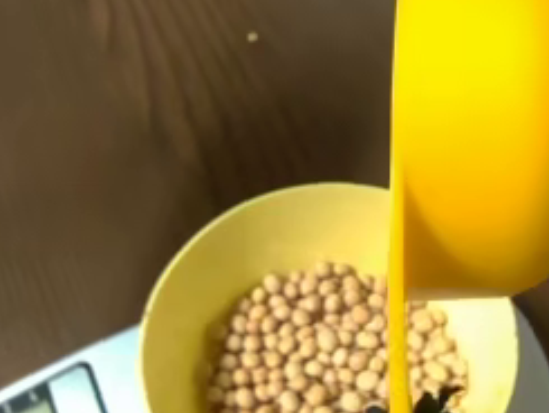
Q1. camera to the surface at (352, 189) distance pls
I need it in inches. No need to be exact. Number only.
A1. 10

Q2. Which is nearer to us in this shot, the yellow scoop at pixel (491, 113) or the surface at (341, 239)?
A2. yellow scoop at pixel (491, 113)

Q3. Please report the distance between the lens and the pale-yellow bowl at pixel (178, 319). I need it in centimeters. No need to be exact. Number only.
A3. 25

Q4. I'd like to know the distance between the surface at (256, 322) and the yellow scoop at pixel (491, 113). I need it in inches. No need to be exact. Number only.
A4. 7

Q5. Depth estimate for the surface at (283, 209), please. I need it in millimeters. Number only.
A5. 269

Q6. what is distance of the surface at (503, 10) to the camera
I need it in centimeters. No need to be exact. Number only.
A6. 10

